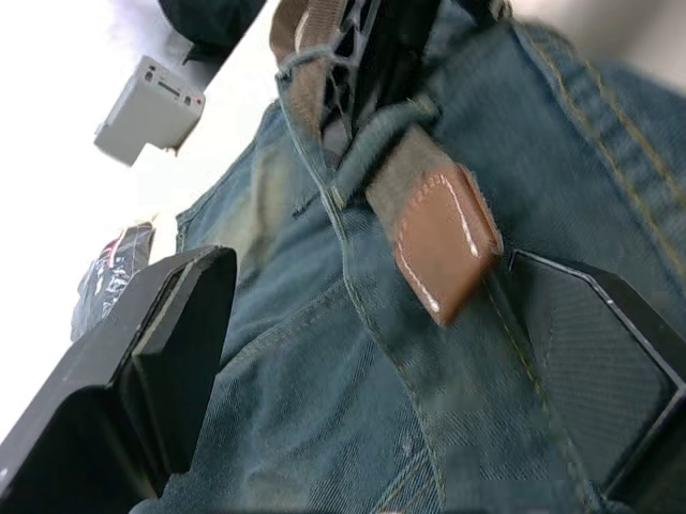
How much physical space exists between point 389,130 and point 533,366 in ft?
0.251

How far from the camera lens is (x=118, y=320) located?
2.53 inches

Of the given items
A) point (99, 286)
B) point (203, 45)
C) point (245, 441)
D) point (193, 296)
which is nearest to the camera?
point (193, 296)

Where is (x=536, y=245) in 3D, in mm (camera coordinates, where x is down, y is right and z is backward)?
(-2, 50, -107)

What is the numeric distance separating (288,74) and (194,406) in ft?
0.490

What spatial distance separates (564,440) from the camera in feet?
0.291

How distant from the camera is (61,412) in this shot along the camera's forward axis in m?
0.052

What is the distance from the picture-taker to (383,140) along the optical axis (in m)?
0.128

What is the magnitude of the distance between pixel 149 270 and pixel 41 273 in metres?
0.612

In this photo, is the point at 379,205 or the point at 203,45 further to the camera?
the point at 203,45

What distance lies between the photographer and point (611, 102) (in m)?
0.106

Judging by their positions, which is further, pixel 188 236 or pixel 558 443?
pixel 188 236

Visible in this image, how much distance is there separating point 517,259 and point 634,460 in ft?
0.137

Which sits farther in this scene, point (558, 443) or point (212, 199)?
point (212, 199)

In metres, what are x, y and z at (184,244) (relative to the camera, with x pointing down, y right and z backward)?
(-0.010, -0.142, -0.381)

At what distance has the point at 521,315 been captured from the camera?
9.7 cm

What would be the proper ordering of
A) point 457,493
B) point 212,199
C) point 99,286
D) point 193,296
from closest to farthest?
point 193,296 → point 457,493 → point 212,199 → point 99,286

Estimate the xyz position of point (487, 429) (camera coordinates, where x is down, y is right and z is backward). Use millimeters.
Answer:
(41, 34, -98)

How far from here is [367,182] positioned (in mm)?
137

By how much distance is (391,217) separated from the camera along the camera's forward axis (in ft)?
0.370

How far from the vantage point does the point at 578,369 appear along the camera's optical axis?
74 mm

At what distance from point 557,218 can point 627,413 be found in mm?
55
